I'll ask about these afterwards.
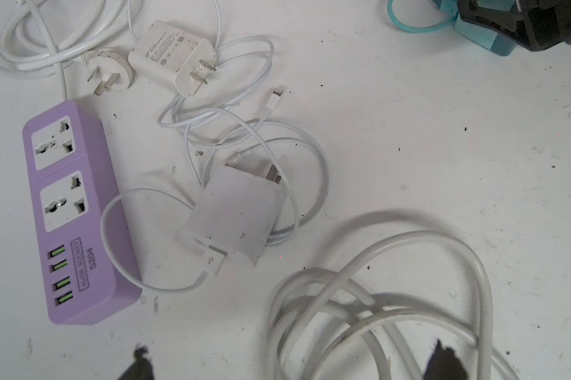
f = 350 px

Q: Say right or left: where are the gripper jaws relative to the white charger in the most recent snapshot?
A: right
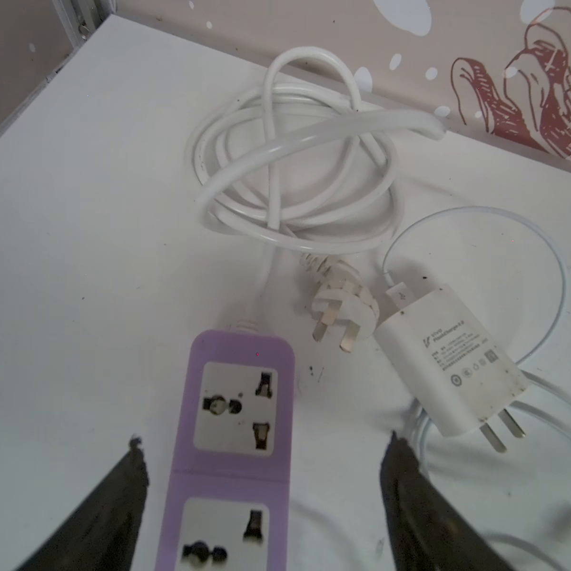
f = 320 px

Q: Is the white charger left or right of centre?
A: right
